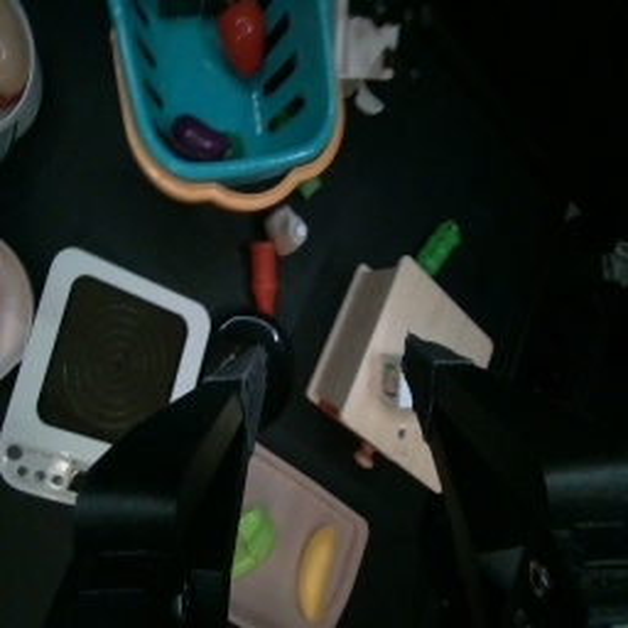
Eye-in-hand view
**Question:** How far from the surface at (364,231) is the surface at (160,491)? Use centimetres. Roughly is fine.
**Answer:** My estimate is 48 centimetres.

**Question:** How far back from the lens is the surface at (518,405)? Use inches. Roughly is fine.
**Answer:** Somewhere near 4 inches.

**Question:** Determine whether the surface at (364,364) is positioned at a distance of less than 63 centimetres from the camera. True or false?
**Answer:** true

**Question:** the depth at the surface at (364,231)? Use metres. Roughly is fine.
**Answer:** Its depth is about 0.53 metres.

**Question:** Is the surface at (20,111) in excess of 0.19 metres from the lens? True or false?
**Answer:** true

